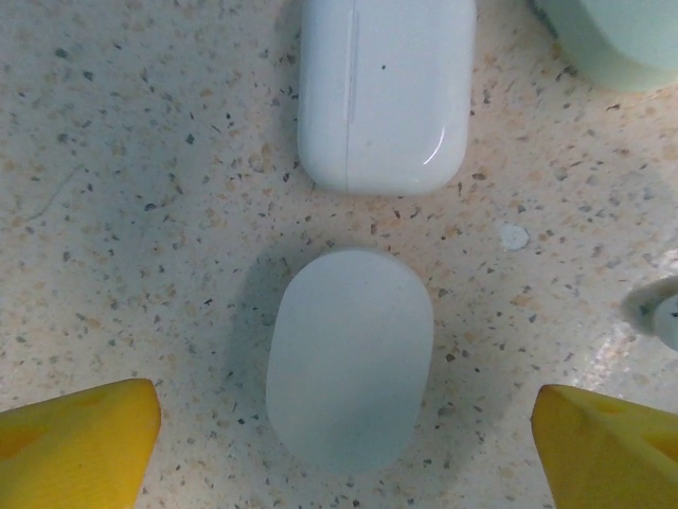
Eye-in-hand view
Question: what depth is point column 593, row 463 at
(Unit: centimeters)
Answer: Roughly 7.3 cm from the viewpoint.

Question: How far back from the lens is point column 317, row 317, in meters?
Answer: The depth is 0.105 m.

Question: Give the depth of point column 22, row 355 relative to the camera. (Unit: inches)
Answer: Roughly 5.8 in from the viewpoint.

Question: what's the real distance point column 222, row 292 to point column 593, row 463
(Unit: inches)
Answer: Roughly 4.1 in in a straight line.

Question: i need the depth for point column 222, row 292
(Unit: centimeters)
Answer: It's roughly 13.3 cm from the lens.

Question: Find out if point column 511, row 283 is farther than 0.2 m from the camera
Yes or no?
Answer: no

